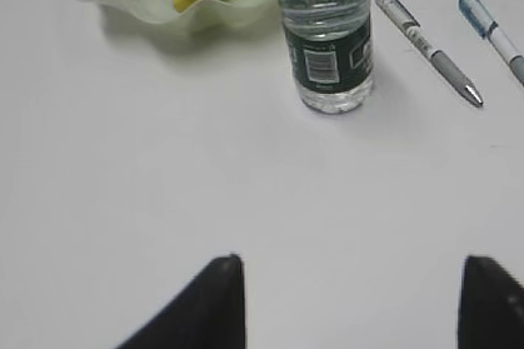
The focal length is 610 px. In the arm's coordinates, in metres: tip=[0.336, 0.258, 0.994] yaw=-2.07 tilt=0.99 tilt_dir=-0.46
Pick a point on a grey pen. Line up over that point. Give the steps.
Grey pen: pixel (470, 6)
Where the gripper would land: below the image
Offset right in the image ≈ 0.087 m
Offset up in the image ≈ 0.322 m
Image right, in the arm's axes = (cos(yaw), sin(yaw)) = (cos(-2.07), sin(-2.07)) = (-0.479, -0.878)
Image up, in the arm's axes = (-sin(yaw), cos(yaw)) = (0.878, -0.479)
Move = offset right × image right + offset up × image up = 0.087 × (-0.479, -0.878) + 0.322 × (0.878, -0.479) = (0.241, -0.231) m
Target = tip + move = (0.336, 0.258) + (0.241, -0.231) = (0.577, 0.027) m
Distance to move = √(0.241² + (-0.231)²) = 0.334 m
Lined up before moving (within 0.02 m)? 0.334 ≥ 0.02, so no
